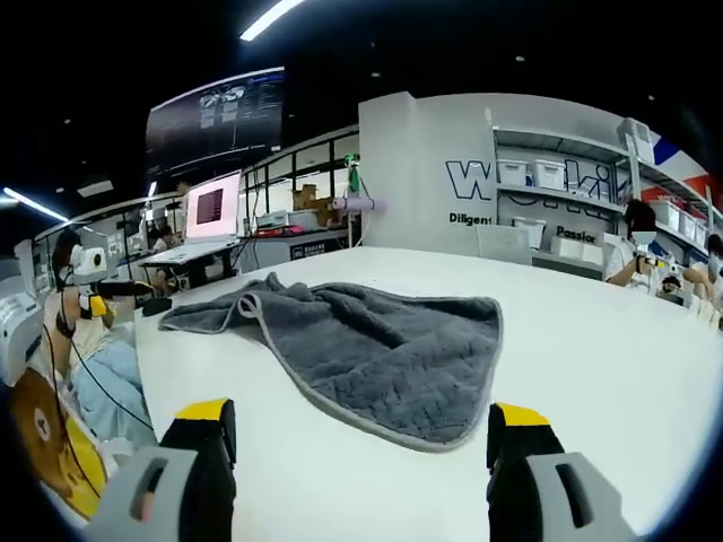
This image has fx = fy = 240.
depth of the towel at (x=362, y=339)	328 millimetres
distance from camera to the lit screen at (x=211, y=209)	685 millimetres
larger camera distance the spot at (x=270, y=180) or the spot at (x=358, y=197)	the spot at (x=270, y=180)
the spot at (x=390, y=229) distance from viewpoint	2843 millimetres
